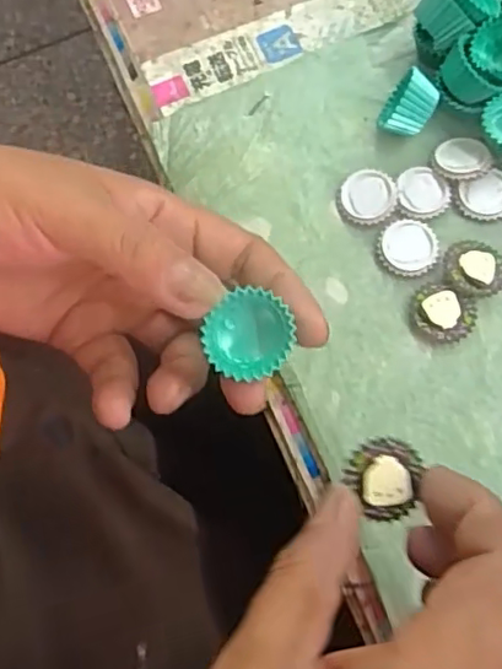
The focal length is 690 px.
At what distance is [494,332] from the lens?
30.3cm

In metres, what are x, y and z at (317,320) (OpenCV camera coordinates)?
(0.025, -0.005, 0.257)

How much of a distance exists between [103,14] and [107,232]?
0.635 ft

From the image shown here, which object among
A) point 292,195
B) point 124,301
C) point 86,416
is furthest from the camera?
point 86,416

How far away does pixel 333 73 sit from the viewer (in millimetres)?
340

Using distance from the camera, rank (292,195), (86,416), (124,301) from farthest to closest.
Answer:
(86,416) → (292,195) → (124,301)

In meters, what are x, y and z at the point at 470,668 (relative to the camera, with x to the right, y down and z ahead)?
(0.054, 0.081, 0.177)

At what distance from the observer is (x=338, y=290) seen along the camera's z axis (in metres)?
0.31

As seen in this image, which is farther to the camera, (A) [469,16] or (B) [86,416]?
(B) [86,416]

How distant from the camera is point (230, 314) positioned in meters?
0.25

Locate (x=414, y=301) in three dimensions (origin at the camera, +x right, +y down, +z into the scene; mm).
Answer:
(73, -15, 308)

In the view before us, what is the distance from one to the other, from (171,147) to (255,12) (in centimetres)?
9.2

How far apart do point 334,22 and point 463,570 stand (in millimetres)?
277

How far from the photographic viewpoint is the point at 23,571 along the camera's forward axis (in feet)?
1.05

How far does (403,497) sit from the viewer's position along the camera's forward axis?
0.786ft

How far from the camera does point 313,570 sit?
21.2 centimetres

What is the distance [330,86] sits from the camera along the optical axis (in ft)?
1.11

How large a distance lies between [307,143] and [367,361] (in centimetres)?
11.2

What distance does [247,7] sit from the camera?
0.36 m

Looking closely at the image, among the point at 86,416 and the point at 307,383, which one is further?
the point at 86,416

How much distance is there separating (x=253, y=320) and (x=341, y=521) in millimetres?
76

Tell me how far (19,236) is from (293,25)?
0.656 ft

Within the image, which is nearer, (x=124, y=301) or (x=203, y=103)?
(x=124, y=301)
